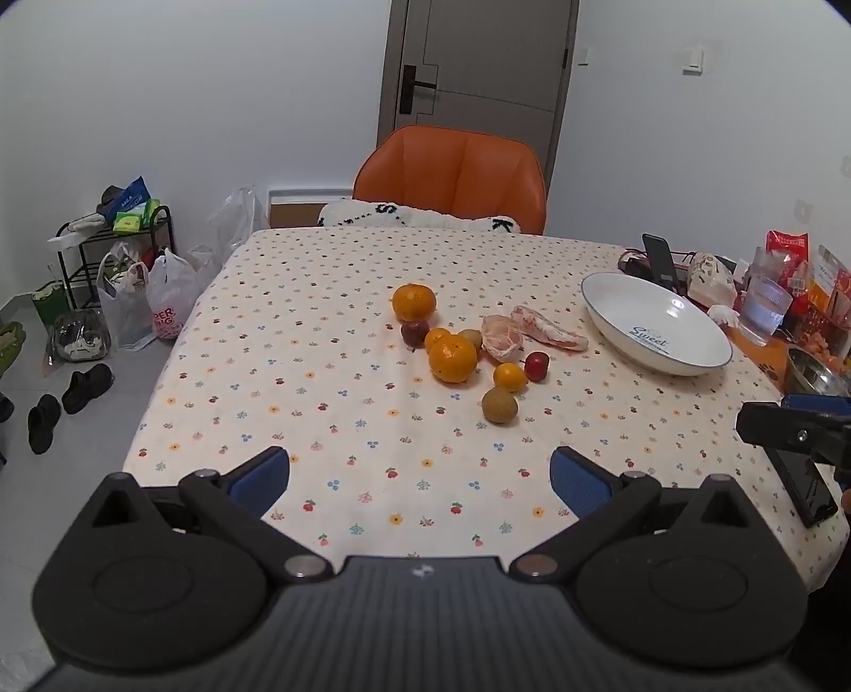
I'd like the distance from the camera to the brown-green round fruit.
11.3 inches

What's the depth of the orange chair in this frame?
37.1 inches

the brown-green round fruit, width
1.1 inches

